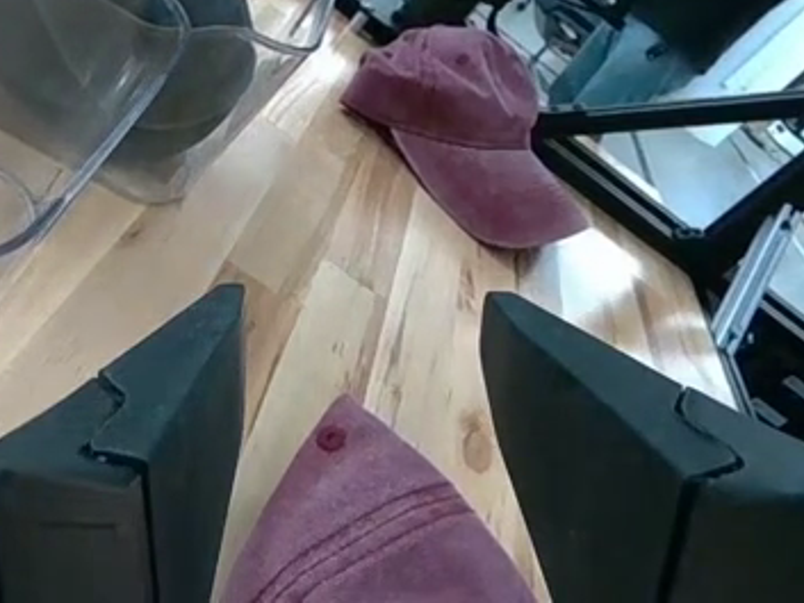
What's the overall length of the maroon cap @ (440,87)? In real life, the maroon cap @ (440,87) is about 0.189 metres long.
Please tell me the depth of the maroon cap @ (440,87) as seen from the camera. The maroon cap @ (440,87) sits 0.518 metres from the camera.
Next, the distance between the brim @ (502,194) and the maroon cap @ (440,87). The real-world distance between the brim @ (502,194) and the maroon cap @ (440,87) is approximately 0.087 metres.
